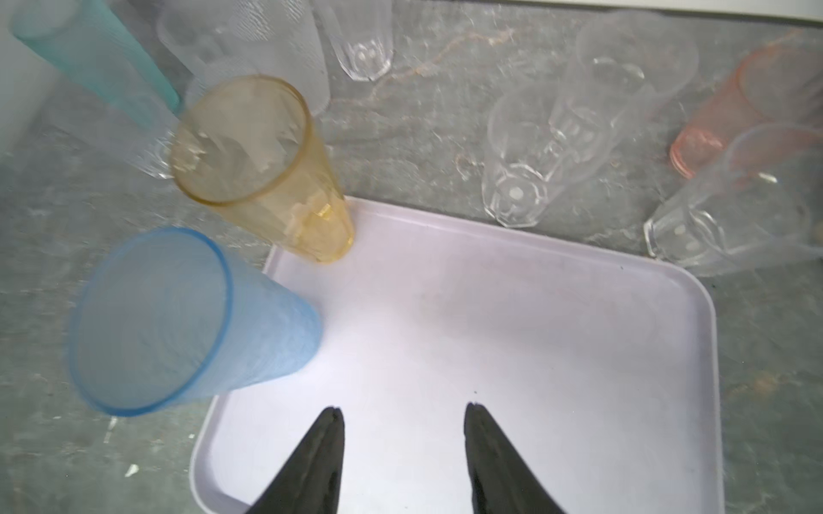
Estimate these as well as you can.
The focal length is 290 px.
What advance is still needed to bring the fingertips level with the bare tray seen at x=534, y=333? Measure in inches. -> 5.1
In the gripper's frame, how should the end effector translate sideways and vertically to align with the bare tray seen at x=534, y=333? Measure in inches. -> 4.6 to the right and 3.1 down
